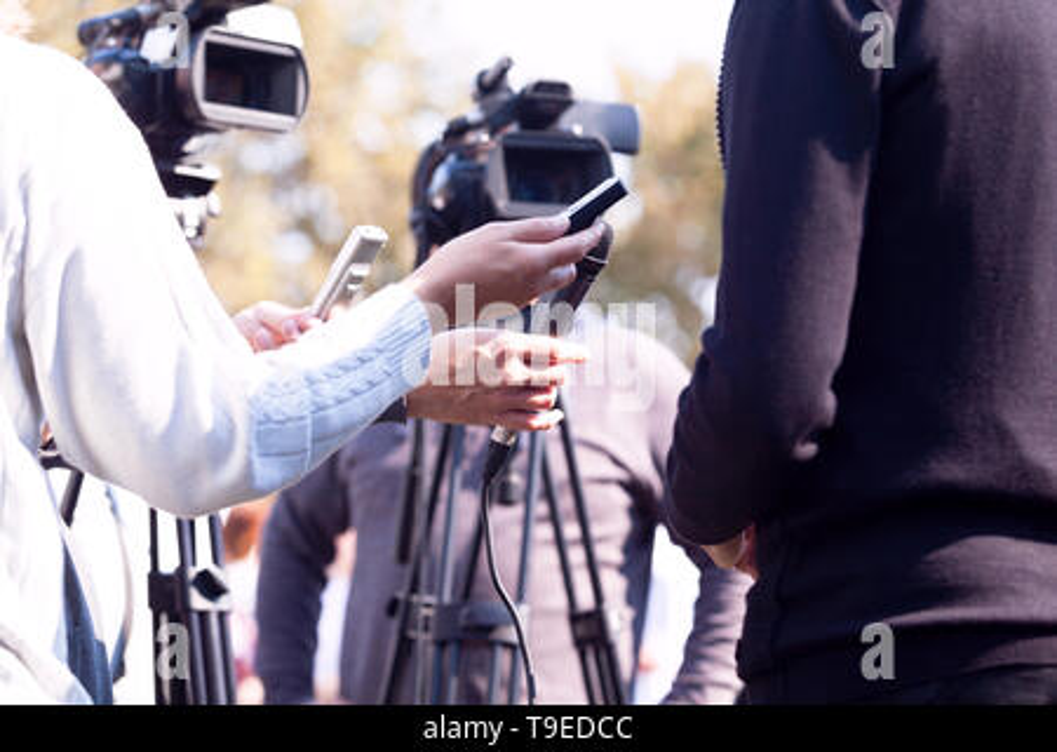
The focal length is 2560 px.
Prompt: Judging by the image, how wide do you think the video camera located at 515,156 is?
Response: 0.17 m

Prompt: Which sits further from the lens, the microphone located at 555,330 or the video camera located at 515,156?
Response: The video camera

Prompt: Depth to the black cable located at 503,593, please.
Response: 1.96 m

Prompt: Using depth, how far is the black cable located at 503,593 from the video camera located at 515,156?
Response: 0.74 m

